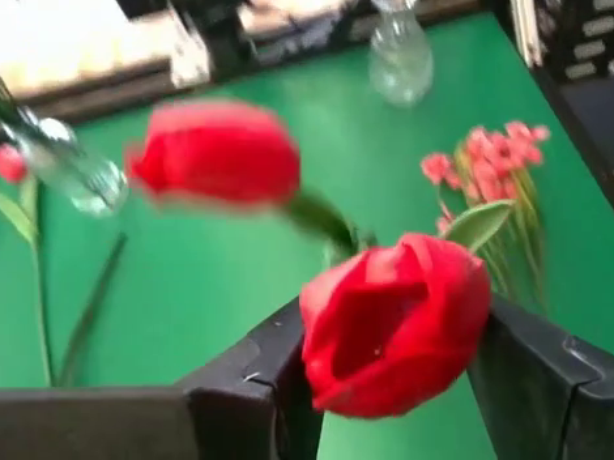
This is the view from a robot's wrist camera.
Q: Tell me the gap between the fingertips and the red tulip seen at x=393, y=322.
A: 39 mm
